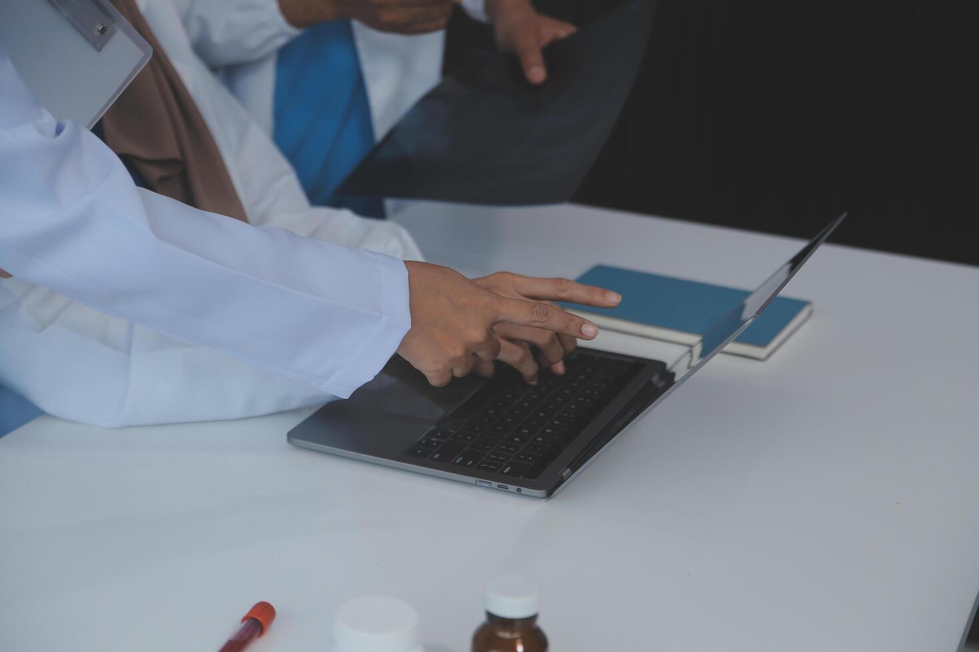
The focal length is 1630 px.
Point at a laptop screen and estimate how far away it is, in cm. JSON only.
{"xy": [744, 313], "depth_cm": 119.7}
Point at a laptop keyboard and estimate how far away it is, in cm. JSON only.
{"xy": [525, 418], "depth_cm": 115.9}
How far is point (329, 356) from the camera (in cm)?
112.2
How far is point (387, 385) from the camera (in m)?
1.22
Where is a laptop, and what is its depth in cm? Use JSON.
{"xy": [519, 410], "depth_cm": 117.5}
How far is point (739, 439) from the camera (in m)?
1.17
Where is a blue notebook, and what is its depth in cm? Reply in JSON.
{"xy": [687, 310], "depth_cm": 136.3}
